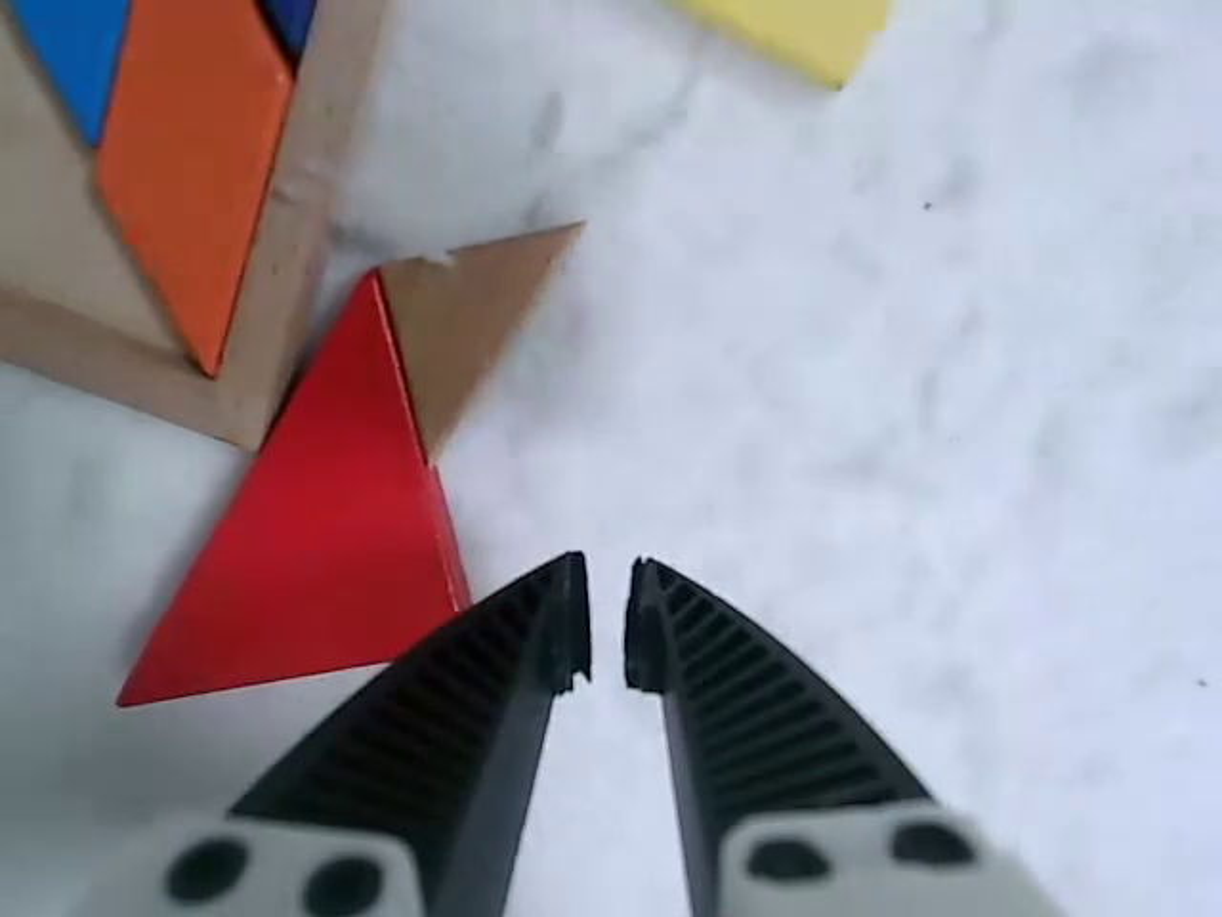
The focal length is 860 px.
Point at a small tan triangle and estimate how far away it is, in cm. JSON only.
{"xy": [455, 314], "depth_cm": 14.1}
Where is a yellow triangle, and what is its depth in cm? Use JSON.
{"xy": [821, 37], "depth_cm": 13.3}
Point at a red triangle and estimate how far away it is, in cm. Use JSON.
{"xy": [329, 568], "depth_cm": 15.2}
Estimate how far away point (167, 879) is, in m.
0.07
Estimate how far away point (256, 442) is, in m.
0.14
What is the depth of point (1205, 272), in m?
0.15
